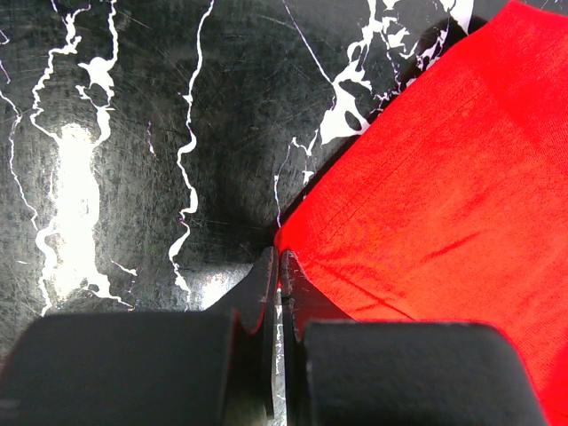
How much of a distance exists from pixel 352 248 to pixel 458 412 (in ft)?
0.43

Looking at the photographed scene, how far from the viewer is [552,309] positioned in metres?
0.21

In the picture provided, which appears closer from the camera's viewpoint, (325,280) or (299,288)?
(299,288)

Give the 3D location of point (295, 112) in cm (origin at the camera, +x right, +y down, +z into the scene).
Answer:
(0.4, -4.0, 13.5)

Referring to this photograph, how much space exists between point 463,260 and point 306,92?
118 mm

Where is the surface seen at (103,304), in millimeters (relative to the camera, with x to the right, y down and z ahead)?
(-75, 36, 141)

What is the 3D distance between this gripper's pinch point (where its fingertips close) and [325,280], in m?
0.03

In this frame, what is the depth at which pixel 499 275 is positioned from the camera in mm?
188

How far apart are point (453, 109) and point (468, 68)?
0.02 m

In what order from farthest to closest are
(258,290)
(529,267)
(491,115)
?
(529,267)
(491,115)
(258,290)

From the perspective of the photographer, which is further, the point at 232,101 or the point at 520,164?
the point at 520,164

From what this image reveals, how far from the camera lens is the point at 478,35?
13.9cm

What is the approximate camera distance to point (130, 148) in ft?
0.41

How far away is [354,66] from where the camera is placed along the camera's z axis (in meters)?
0.13

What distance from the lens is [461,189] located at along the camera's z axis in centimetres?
16.3

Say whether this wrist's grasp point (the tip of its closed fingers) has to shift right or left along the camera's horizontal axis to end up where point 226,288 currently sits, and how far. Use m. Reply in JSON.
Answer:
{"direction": "left", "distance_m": 0.024}

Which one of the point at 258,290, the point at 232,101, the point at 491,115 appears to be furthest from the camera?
the point at 491,115

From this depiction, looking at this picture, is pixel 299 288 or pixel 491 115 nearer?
pixel 299 288

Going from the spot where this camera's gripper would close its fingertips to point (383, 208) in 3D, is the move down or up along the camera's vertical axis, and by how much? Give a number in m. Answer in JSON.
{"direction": "up", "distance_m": 0.023}

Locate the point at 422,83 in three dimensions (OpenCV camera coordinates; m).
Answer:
(0.057, -0.055, 0.142)

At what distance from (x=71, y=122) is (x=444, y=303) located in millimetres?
189

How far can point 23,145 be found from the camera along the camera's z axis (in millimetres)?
115

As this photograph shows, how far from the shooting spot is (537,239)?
0.604 ft

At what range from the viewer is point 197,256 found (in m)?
0.14

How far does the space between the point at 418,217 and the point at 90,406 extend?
0.15m

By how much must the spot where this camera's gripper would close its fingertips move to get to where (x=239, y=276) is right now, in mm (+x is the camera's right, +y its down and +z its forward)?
(-18, 7, 3)

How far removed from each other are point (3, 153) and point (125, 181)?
3.8 centimetres
